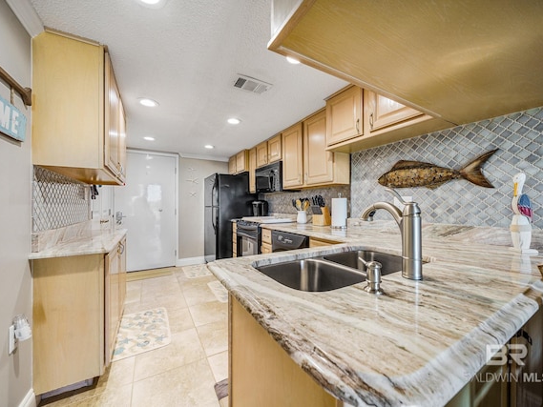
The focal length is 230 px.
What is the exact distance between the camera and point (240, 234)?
10.8ft

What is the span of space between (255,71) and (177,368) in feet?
7.43

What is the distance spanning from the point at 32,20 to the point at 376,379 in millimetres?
2138

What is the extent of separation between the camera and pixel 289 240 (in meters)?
2.22

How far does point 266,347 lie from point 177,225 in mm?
4177

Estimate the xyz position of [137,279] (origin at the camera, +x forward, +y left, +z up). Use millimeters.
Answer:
(3543, 2068, -1184)

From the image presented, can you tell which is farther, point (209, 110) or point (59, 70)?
point (209, 110)

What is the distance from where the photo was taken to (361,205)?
2269 millimetres

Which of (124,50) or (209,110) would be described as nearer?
(124,50)

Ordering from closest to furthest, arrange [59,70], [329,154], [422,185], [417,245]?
[417,245]
[59,70]
[422,185]
[329,154]

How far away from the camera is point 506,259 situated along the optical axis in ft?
3.20

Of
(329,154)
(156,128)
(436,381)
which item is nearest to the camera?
(436,381)

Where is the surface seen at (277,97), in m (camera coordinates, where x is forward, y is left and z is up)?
(2.14, -0.06, 1.01)

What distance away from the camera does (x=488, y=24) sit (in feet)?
2.26

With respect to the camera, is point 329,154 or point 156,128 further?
point 156,128

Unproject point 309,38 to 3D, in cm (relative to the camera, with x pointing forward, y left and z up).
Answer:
(75, -13, 55)

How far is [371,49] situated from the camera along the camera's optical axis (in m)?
0.81

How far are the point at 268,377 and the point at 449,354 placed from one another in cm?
48

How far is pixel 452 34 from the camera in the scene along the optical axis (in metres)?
0.74

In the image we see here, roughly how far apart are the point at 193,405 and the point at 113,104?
211 cm

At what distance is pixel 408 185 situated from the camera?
1.83 metres

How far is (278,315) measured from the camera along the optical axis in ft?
1.63

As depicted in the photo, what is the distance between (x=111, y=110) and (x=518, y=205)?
258 centimetres
